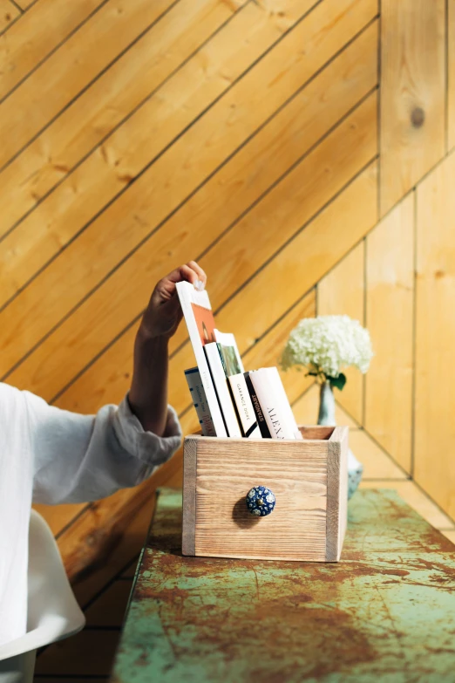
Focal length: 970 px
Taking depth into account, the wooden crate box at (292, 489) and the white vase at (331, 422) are 1 ft apart.
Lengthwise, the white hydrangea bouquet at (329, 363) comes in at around 1 ft.
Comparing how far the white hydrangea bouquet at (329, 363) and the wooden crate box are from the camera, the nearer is the wooden crate box.
